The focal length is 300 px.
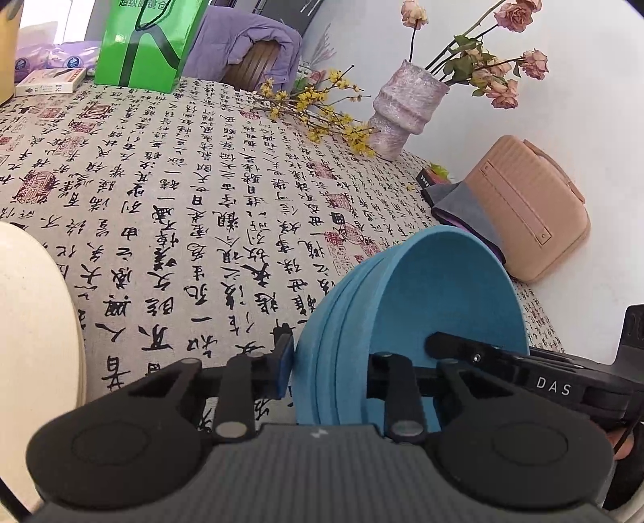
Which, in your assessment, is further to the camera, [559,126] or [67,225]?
[559,126]

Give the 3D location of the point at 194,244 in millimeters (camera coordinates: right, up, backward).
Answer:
(-112, 21, -251)

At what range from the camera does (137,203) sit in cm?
24.8

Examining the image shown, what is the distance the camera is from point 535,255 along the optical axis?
49.8 centimetres

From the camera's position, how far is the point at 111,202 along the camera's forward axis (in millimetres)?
232

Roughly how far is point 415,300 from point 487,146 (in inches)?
32.32

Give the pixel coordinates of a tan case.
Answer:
[527,209]

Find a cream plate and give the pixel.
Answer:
(36, 342)

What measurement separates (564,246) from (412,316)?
53.0 cm

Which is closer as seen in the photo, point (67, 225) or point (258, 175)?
point (67, 225)

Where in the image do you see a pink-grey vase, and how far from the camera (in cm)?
(407, 109), 57.2 cm

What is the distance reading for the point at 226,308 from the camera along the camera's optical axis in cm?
22.6

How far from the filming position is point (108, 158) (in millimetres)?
265

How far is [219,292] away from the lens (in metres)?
0.232

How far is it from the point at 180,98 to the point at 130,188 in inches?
11.74

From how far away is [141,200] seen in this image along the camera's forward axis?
0.253 m

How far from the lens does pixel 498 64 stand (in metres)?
0.469

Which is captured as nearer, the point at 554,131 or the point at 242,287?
the point at 242,287

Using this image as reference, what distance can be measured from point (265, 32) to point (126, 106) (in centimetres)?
83.2

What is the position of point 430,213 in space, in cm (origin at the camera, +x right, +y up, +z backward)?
(21.9, 10.8, -56.5)
